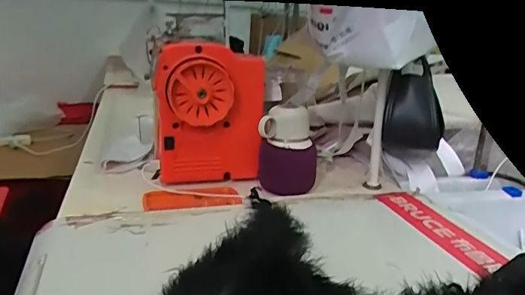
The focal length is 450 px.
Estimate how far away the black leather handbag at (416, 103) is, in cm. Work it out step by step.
Opposite edges: (423, 55), (421, 149)
Actual span ≈ 14.7 cm
Span in pixels = √((423 - 421)² + (149 - 55)²) = 94 px
Depth = focal length · actual span / span in pixels = 450 · 14.7 / 94 = 70.4 cm
